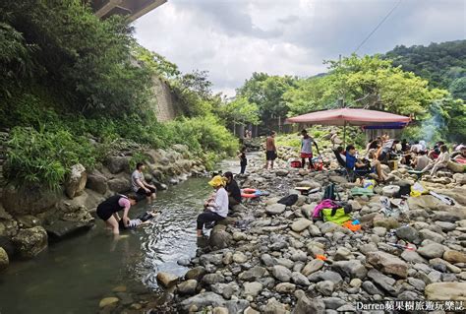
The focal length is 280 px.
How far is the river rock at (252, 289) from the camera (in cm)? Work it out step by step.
Opposite edges: (243, 287), (262, 287)
Physical span ≈ 26.6 cm
Span in the image = 262 - 243 = 19 px
Distance = focal length · physical span / span in the image = 280 · 26.6 / 19 = 392.0 cm
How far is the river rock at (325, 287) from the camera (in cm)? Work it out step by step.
Opposite edges: (315, 287), (334, 287)
Physical span ≈ 25.4 cm
Span in the image = 334 - 315 = 19 px
Distance = focal length · physical span / span in the image = 280 · 25.4 / 19 = 374.3 cm
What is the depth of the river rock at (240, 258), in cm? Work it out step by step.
Opposite edges: (232, 257), (247, 257)
Physical span ≈ 24.5 cm
Span in the image = 247 - 232 = 15 px
Distance = focal length · physical span / span in the image = 280 · 24.5 / 15 = 457.3 cm
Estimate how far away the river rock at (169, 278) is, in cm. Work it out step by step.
Opposite edges: (156, 274), (178, 280)
Physical span ≈ 35.1 cm
Span in the image = √((178 - 156)² + (280 - 274)²) = 23 px
Distance = focal length · physical span / span in the image = 280 · 35.1 / 23 = 427.3 cm
